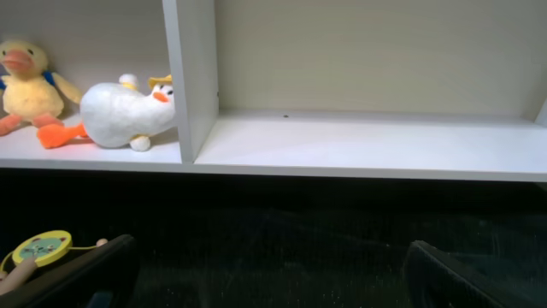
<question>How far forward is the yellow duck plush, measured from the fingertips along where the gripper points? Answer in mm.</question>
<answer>281mm</answer>
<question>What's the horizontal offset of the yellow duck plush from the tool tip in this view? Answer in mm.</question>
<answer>324mm to the left</answer>
